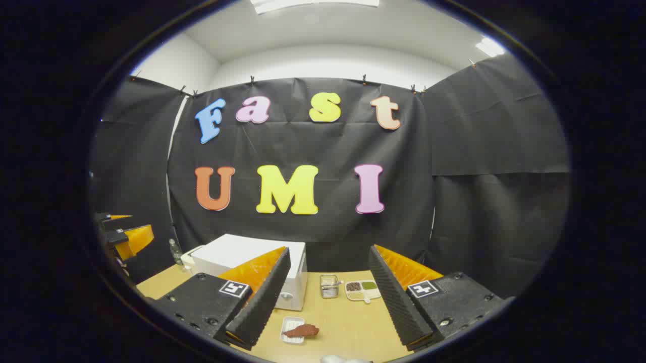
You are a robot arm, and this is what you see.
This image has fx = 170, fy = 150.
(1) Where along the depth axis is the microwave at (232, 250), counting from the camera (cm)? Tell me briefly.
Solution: 51.4 centimeters, roughly.
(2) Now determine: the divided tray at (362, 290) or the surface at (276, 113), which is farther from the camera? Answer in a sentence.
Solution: The surface at (276, 113) is farther.
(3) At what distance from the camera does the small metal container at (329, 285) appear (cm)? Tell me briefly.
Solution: 56.2 centimeters or so.
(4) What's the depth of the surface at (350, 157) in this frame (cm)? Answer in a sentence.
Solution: It's 91.1 centimeters away.
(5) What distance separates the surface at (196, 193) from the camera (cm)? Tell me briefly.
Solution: Close to 77.5 centimeters.
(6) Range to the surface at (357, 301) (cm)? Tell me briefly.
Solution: 49.8 centimeters or so.
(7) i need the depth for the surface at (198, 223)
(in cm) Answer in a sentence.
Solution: It's 76.3 centimeters away.
